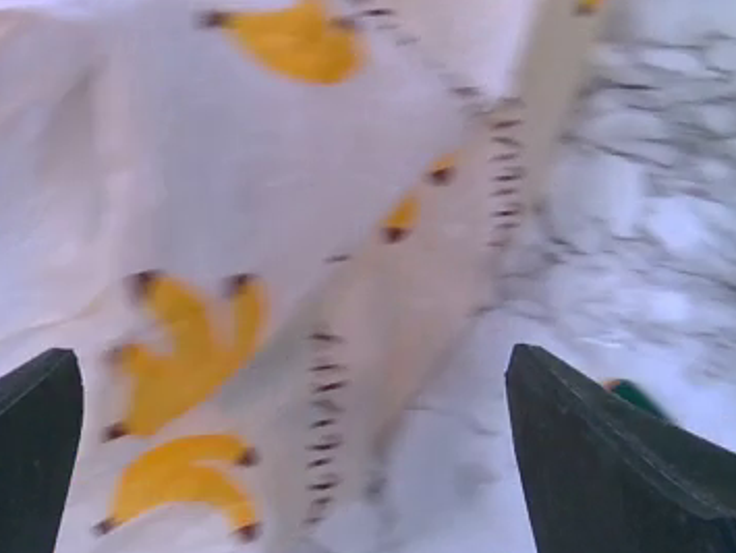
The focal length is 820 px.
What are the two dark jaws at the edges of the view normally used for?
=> Gripping and picking things up
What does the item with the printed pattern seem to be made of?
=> Thin woven fabric
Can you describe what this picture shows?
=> A blurry close-up shows pale fabric printed with yellow bananas and edged with dark stitches, lying on a white surface with grey marbling between two dark gripper jaws.
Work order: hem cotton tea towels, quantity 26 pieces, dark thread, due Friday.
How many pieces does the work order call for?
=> 26 pieces
How distant is the spot at [515, 537] from the spot at [239, 170]? No need to be exact. Don't use digits.
=> One hundred eighty-one millimetres
